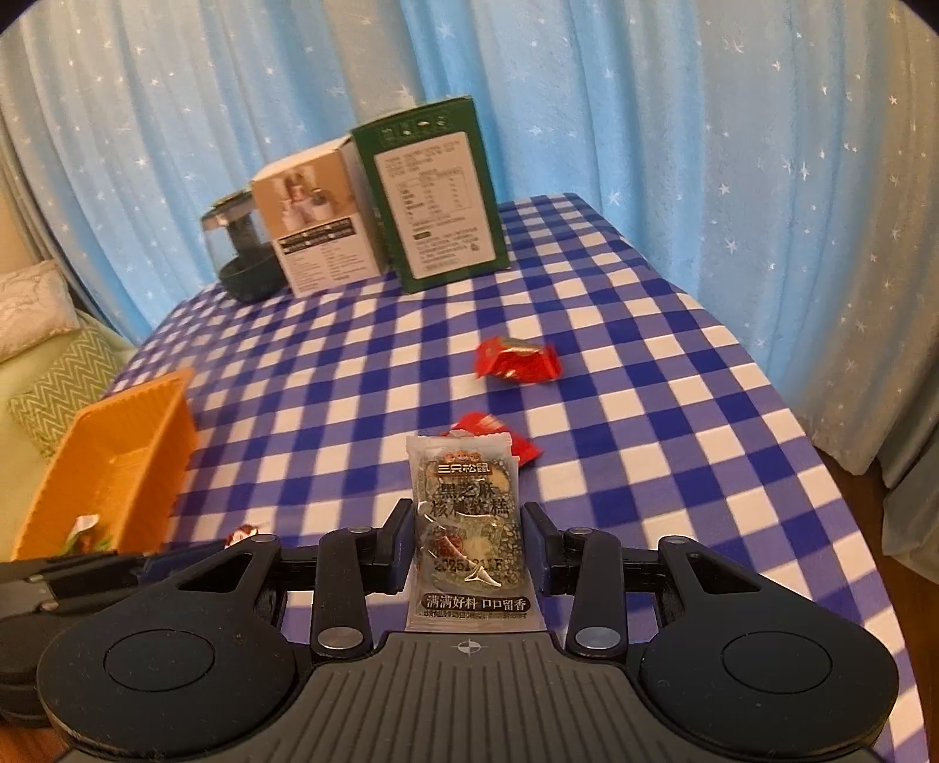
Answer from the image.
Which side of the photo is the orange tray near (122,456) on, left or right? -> left
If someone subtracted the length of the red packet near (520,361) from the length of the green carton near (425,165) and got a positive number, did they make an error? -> no
